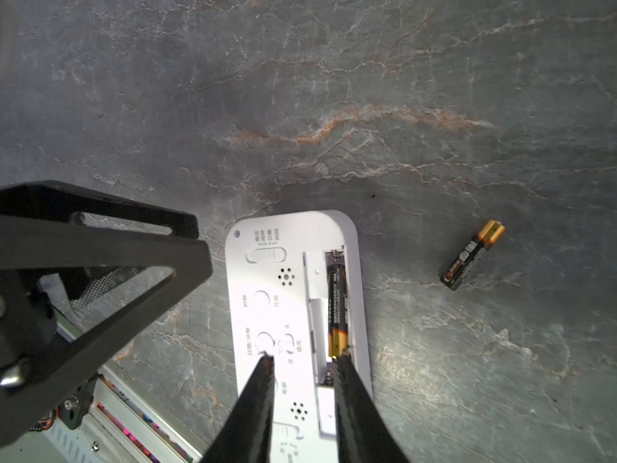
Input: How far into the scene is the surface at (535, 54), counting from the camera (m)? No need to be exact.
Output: About 0.14 meters from the camera.
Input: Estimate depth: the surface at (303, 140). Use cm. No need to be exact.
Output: About 19 centimeters from the camera.
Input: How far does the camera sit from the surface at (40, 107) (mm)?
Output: The surface at (40, 107) sits about 285 millimeters away.
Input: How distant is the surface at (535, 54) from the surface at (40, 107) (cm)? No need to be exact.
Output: About 46 centimeters apart.
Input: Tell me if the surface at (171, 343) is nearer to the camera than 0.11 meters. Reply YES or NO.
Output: NO
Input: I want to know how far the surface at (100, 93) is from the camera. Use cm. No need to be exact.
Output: Approximately 25 centimeters.
